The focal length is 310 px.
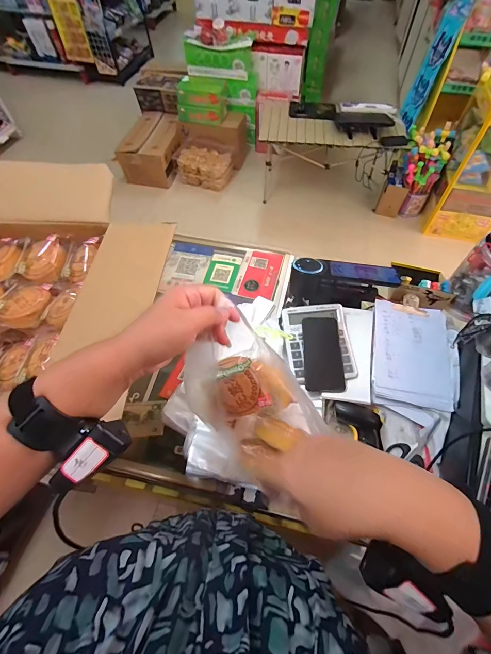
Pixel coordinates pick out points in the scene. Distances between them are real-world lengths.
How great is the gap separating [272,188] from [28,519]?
2308mm

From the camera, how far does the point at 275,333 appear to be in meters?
0.68

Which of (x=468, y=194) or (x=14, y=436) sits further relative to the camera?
(x=468, y=194)

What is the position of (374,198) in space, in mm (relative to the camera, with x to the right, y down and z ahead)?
(912, -905, 2136)

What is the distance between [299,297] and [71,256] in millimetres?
495

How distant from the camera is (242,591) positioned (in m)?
0.24

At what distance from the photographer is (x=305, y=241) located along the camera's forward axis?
2.38 metres

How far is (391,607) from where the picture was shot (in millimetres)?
631

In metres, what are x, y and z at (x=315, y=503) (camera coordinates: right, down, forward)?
(0.059, 0.145, 0.254)

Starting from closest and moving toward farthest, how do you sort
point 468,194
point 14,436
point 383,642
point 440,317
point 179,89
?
point 14,436 → point 440,317 → point 383,642 → point 468,194 → point 179,89

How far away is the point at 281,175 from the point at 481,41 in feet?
4.19

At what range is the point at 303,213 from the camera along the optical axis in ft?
7.46

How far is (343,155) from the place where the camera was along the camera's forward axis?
1.99m

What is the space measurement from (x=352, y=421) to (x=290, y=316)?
0.25 metres

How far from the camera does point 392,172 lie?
2.08 meters

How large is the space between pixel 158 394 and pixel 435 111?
7.818 feet

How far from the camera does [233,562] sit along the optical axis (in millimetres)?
267

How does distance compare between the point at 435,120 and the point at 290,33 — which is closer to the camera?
the point at 435,120

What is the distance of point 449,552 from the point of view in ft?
0.68

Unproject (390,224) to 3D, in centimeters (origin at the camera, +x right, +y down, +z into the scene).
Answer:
(105.0, -73.9, 218.6)

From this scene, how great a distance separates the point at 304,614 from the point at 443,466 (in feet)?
1.44

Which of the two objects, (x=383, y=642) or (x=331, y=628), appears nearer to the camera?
(x=331, y=628)

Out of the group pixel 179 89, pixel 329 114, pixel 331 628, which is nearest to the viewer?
pixel 331 628
